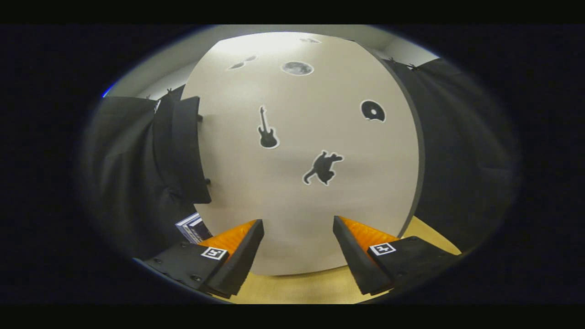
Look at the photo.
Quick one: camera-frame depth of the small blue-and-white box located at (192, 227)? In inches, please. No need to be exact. Roughly 14 in.
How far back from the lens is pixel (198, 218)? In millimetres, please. It's about 430 mm away.
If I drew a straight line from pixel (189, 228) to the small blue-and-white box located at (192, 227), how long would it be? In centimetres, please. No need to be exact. It comes to 1 cm.
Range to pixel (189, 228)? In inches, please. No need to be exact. It's 14 in away.
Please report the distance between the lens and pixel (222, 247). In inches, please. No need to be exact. That's 4 in.
